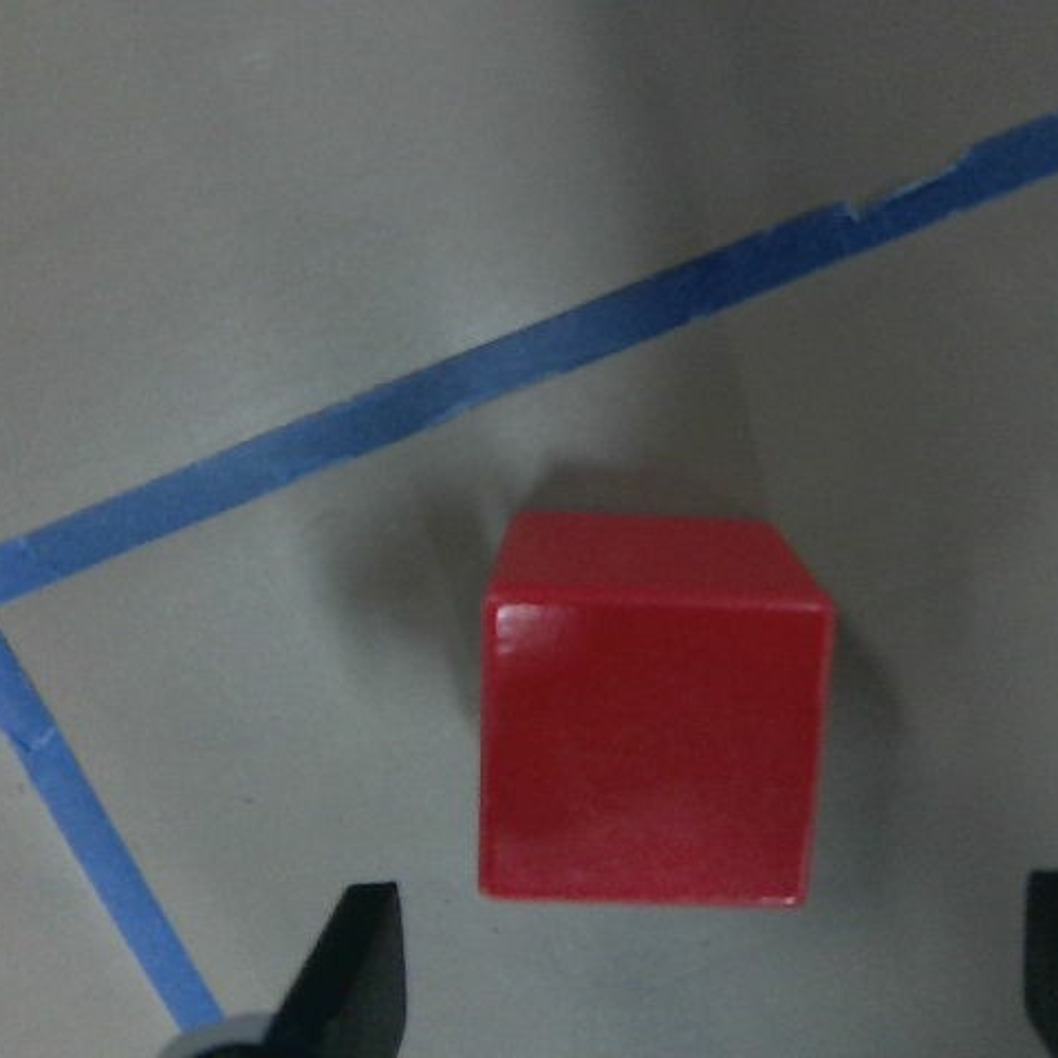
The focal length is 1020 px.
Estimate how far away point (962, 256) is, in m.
0.18
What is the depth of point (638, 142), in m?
0.17
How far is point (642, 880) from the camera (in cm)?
15.0
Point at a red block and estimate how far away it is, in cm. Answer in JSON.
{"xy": [653, 737], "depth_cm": 14.5}
